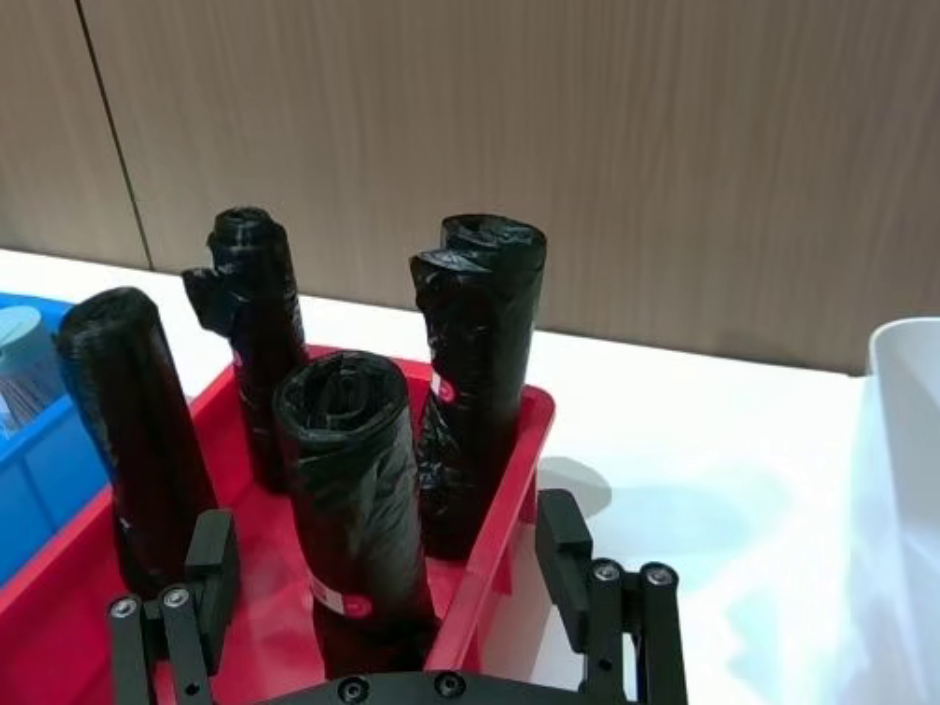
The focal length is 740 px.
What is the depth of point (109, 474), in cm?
29.9
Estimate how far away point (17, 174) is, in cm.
71.0
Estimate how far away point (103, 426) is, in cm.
28.5
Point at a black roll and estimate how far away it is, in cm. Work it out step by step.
Location: (342, 411)
Opposite edges: (295, 520), (416, 505)
Size in the image = √((416 - 295)² + (520 - 505)²) = 122 px
True size ≈ 3.9 cm
Distance from the camera = focal length × true size / size in the image = 740 × 3.9 / 122 = 23.7 cm
